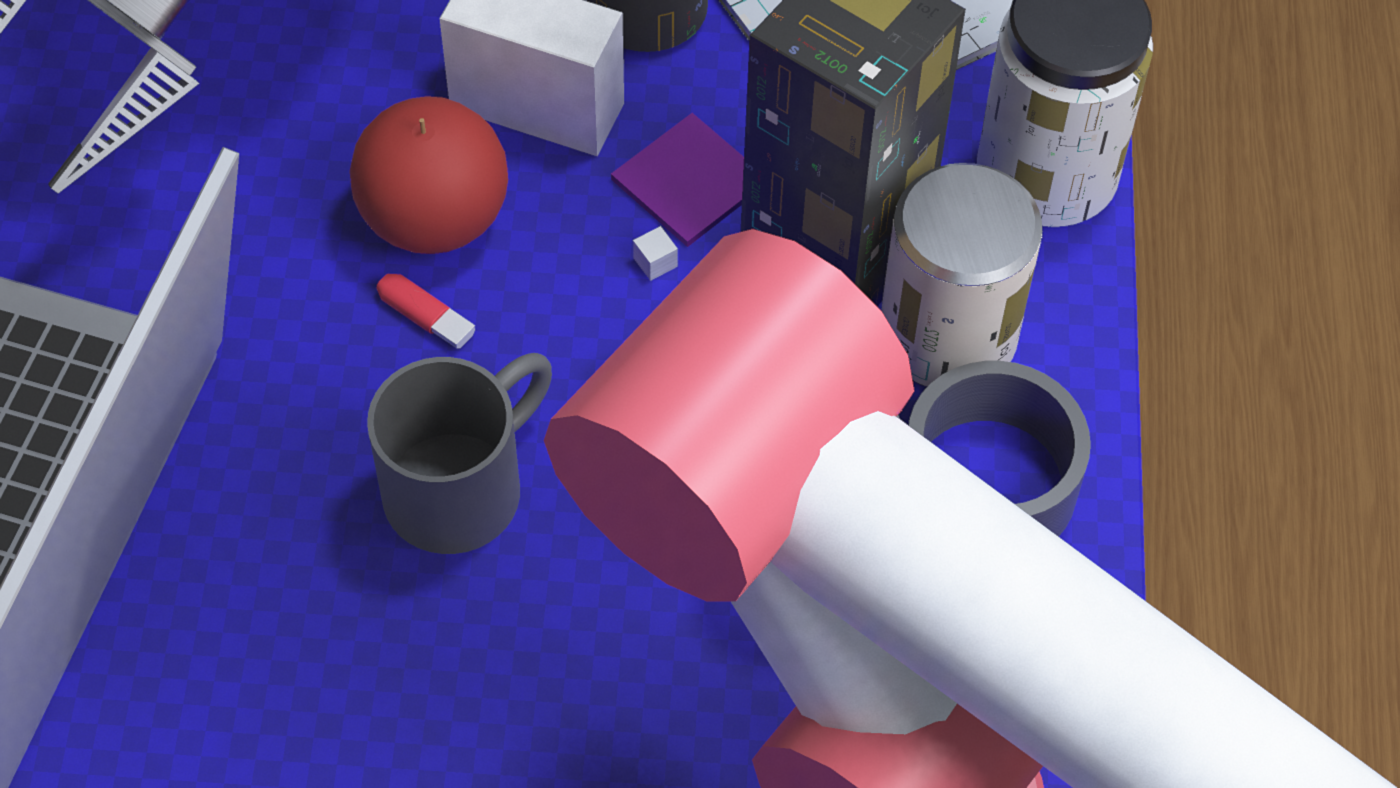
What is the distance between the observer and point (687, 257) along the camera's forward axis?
1387 millimetres

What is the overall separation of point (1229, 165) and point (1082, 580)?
1280mm

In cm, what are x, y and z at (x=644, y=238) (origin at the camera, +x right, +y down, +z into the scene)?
(-3.0, -8.4, 137.2)

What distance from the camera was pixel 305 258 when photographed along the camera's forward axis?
1384 mm

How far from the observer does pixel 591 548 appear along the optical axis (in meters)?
1.295

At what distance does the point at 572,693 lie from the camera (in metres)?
1.254

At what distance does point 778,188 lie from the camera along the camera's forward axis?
1292 millimetres

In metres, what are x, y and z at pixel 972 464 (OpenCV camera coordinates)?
(0.142, 0.037, 1.323)

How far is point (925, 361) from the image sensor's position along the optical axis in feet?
4.337

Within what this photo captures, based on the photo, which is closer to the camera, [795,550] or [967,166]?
[795,550]

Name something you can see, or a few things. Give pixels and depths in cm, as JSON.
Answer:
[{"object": "plug", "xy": [424, 309], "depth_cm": 135.3}, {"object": "mug", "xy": [448, 439], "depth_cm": 132.2}]

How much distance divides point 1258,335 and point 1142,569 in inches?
34.72

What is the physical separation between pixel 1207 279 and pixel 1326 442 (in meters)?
0.178

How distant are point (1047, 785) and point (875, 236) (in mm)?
288

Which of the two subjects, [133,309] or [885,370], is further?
[133,309]

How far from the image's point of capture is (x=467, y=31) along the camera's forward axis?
136.8 centimetres

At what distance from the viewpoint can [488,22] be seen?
1365 millimetres
